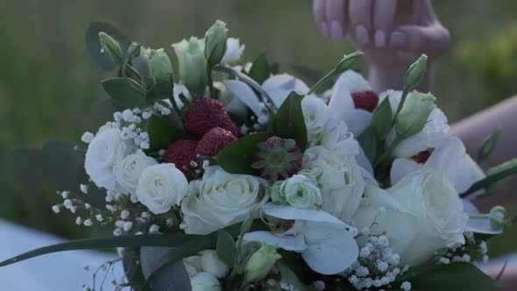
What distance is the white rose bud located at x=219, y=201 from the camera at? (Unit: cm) 69.4 cm
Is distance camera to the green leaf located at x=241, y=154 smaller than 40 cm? no
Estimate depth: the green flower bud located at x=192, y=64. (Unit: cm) 77.3 cm
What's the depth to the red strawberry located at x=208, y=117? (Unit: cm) 73.2 cm
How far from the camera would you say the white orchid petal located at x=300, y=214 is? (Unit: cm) 67.4 cm
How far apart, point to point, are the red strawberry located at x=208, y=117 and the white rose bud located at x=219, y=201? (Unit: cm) 6.5 cm
